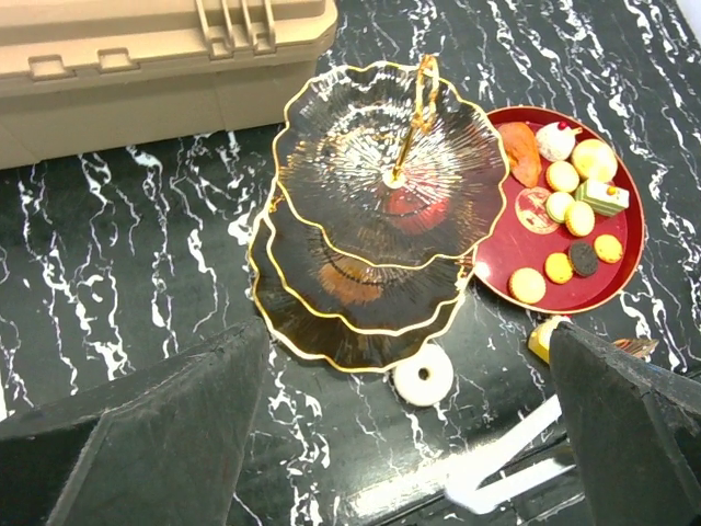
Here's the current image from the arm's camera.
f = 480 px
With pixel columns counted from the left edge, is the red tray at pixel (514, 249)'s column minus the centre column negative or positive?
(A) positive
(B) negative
A
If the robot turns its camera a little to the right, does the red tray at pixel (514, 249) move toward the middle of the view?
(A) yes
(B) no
A
